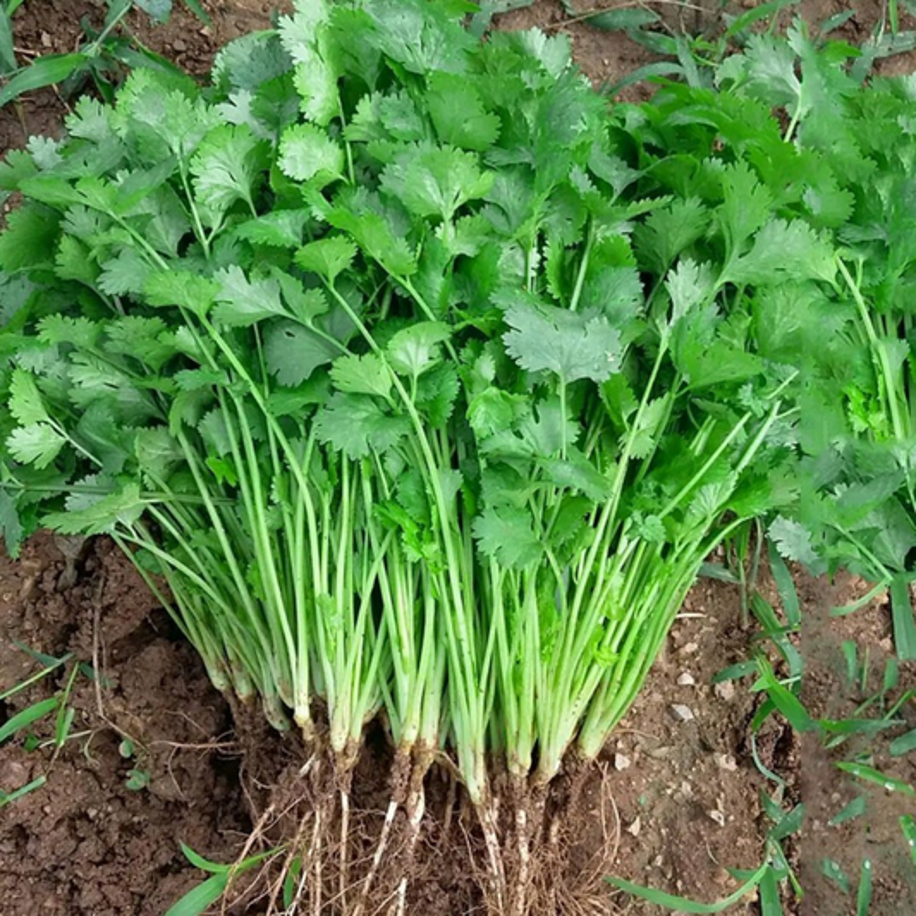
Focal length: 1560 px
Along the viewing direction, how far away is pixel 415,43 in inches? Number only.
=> 20.4
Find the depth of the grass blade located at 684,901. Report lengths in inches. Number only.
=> 21.7
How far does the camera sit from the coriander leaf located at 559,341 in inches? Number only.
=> 19.8
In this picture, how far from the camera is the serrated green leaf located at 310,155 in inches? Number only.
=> 20.2
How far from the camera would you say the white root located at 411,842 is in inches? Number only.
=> 21.1
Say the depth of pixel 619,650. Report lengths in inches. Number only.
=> 21.9
